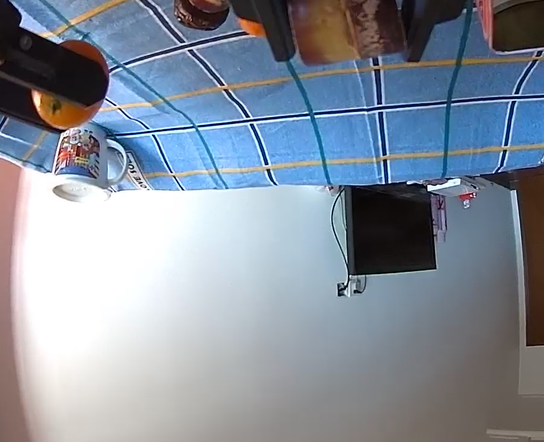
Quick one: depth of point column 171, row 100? 39.0 cm.
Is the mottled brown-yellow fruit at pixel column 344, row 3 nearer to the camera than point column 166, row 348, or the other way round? The mottled brown-yellow fruit at pixel column 344, row 3.
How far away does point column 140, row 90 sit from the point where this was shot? 36.5 cm.
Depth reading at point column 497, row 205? 342.8 cm.
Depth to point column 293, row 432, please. 154.8 cm.
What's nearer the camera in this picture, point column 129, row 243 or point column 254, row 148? Point column 254, row 148.
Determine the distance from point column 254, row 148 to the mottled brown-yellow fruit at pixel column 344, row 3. 39.7 cm.
